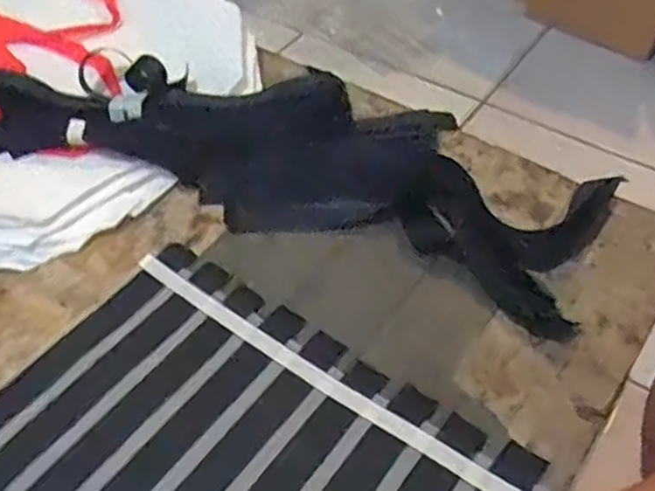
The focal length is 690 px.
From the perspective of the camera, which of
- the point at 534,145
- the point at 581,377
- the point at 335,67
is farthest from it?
the point at 335,67

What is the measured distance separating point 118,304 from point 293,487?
19.1cm

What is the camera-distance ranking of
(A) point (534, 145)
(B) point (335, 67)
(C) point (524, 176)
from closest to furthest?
1. (C) point (524, 176)
2. (A) point (534, 145)
3. (B) point (335, 67)

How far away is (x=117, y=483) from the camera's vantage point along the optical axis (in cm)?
43.5

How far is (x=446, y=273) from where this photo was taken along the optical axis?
52.1 cm

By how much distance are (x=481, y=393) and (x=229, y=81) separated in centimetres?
35.1

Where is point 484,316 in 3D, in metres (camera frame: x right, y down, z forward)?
(0.112, 0.051, 0.496)

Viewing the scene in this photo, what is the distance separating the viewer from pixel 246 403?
0.463m

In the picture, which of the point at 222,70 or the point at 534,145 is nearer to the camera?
the point at 222,70

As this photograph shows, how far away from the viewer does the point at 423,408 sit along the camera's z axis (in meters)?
0.442

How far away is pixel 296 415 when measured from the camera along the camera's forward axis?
455 millimetres

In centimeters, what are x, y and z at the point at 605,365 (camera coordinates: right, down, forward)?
(18.2, 7.9, 45.9)

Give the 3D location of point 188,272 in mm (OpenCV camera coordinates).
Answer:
(-106, 20, 527)

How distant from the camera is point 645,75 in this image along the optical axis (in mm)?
1237

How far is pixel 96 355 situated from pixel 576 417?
326mm

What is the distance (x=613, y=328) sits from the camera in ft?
1.565

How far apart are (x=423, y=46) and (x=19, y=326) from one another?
3.293 feet

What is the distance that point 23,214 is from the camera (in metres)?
0.535

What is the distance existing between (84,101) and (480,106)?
0.820 m

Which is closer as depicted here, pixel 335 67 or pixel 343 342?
pixel 343 342

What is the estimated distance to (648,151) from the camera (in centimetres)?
113.2

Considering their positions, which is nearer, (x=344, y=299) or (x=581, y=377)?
(x=581, y=377)

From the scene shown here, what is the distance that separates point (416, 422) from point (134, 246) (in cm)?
26.4
